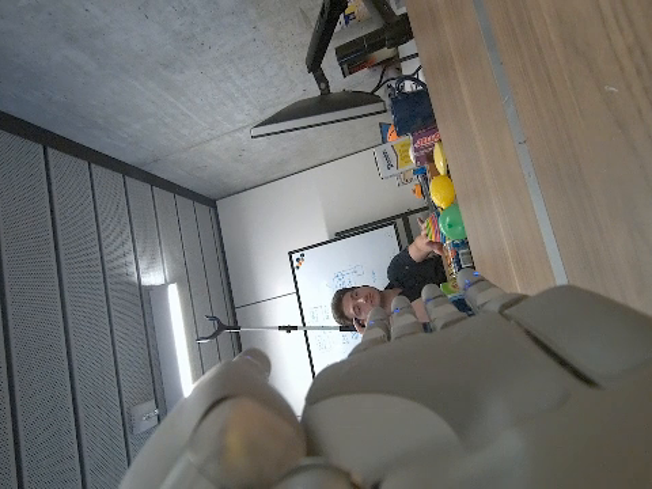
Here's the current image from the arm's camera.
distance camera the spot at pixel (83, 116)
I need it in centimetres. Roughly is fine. It's about 144 centimetres away.
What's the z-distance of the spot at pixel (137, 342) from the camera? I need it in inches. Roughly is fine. Its depth is about 63 inches.
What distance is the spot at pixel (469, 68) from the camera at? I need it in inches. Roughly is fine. About 13 inches from the camera.
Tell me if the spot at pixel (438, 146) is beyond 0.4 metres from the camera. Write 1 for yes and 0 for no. 1
